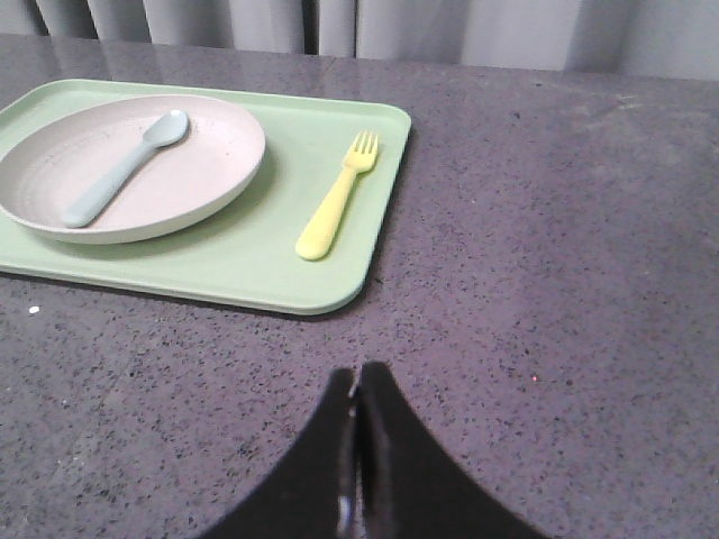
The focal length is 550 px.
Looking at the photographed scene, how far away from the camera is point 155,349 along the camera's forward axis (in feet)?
1.037

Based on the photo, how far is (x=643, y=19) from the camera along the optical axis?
1.857ft

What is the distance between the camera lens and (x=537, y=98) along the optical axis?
1.797 ft

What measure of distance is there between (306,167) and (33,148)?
0.714 feet

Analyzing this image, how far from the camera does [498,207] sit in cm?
41.2

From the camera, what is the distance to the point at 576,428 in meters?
0.272

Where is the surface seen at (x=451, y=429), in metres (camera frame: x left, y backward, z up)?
(-0.047, -0.273, -0.085)

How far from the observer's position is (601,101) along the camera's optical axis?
53.8 cm

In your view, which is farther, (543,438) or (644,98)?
(644,98)

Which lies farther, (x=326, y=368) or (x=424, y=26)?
(x=424, y=26)

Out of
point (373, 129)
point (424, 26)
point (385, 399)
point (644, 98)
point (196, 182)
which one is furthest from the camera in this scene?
point (424, 26)

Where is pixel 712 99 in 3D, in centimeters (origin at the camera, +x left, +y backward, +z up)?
(-34.2, -53.5, 15.1)

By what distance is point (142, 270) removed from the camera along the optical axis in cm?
36.5

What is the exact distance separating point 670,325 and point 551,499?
0.454 feet

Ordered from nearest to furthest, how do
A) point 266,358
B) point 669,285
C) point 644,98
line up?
point 266,358 < point 669,285 < point 644,98

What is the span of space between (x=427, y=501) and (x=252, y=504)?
2.1 cm

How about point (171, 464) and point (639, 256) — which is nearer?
point (171, 464)

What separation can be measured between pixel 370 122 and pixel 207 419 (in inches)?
12.77

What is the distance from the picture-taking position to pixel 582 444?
0.872ft

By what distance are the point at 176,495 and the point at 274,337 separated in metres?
0.098

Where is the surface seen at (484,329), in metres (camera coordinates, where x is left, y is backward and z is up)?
(-0.075, -0.322, -0.042)

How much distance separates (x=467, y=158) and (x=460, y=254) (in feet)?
0.410

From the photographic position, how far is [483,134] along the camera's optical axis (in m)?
0.498
